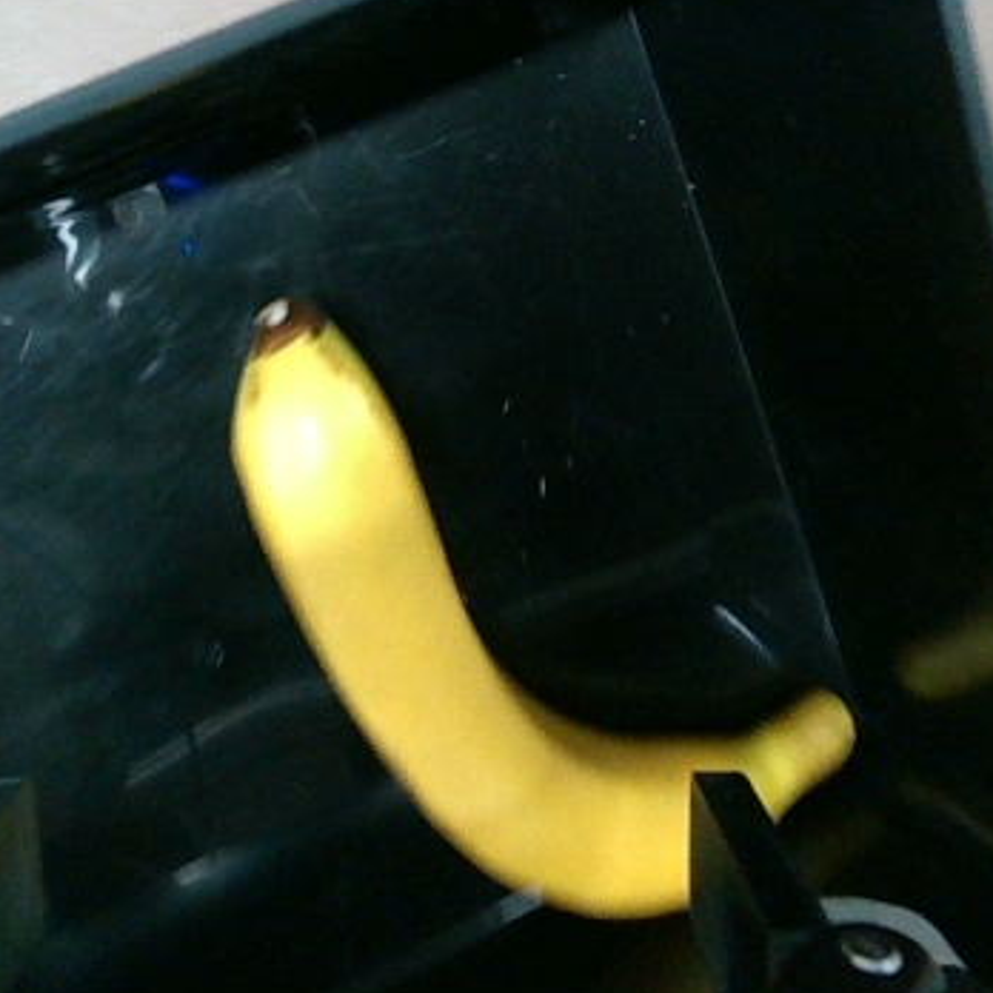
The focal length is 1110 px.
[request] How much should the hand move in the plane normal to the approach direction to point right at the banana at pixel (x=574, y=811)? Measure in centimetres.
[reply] Right by 4.2 centimetres and down by 4.5 centimetres.
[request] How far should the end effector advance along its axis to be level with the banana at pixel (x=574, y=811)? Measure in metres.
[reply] 0.088 metres.
